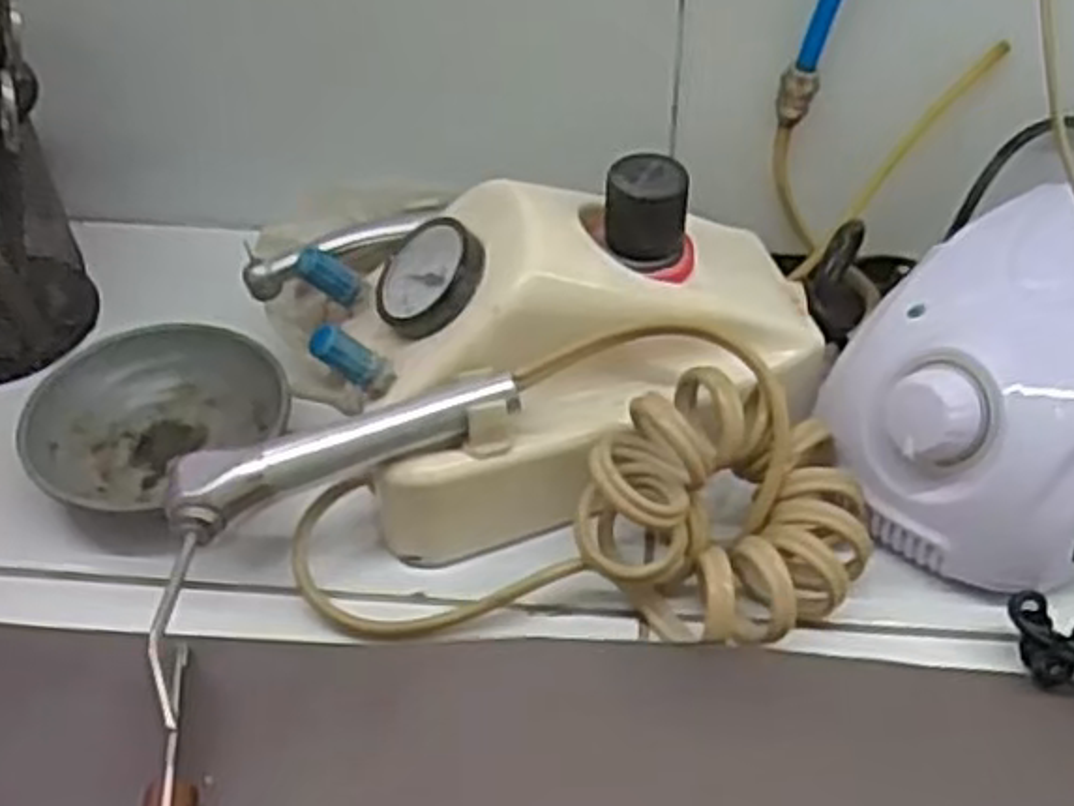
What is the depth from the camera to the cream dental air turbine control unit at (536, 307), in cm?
41.4
